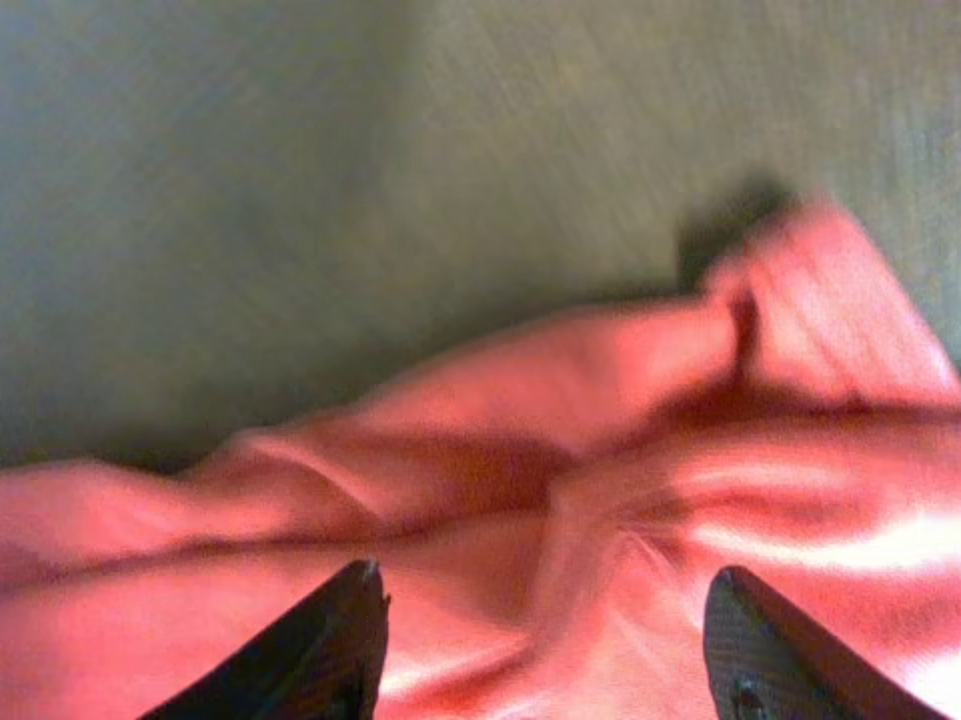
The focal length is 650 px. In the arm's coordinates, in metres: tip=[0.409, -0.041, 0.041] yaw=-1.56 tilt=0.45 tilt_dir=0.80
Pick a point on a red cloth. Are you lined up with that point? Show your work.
Red cloth: pixel (651, 443)
Spot straight below the gripper: (601, 517)
Offset right in the picture ≈ 0.008 m
Offset up in the picture ≈ 0.014 m
Picture right, in the arm's axes = (cos(yaw), sin(yaw)) = (cos(-1.56), sin(-1.56)) = (0.011, -1.000)
Picture up, in the arm's axes = (-sin(yaw), cos(yaw)) = (1.000, 0.011)
Move = offset right × picture right + offset up × picture up = 0.008 × (0.011, -1.000) + 0.014 × (1.000, 0.011) = (0.014, -0.008) m
Goal = tip + move = (0.409, -0.041) + (0.014, -0.008) = (0.423, -0.049) m
Distance to move = √(0.014² + (-0.008)²) = 0.016 m
Lined up (within 0.02 m)? 0.016 < 0.02, so yes
